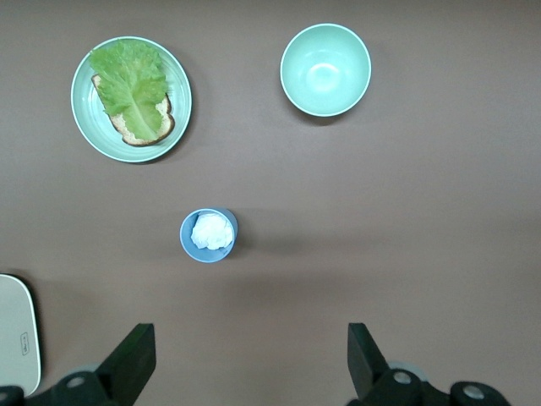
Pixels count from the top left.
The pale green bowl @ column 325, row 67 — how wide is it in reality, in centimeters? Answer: Close to 13.5 centimeters.
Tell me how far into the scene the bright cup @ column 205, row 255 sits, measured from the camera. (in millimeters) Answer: Estimated at 500 millimeters.
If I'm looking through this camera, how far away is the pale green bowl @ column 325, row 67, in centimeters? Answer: It's roughly 52.3 centimeters from the lens.
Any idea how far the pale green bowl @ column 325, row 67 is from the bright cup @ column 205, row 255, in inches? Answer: Looks like 13.9 inches.
